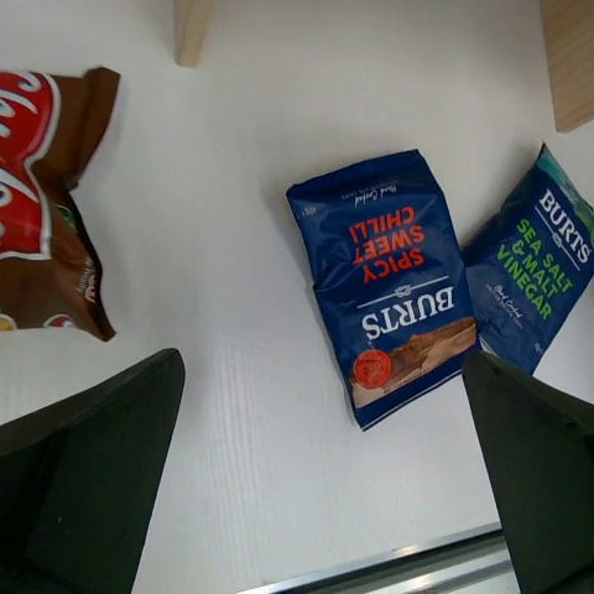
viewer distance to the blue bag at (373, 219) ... 36.0 cm
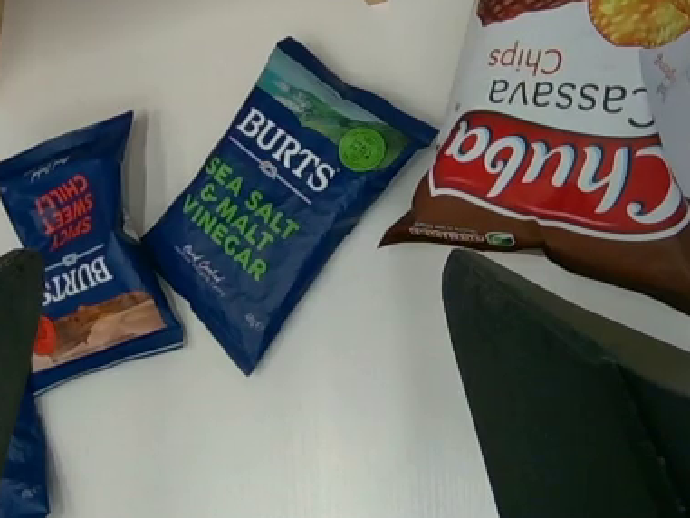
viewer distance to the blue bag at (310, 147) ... 46.5 cm
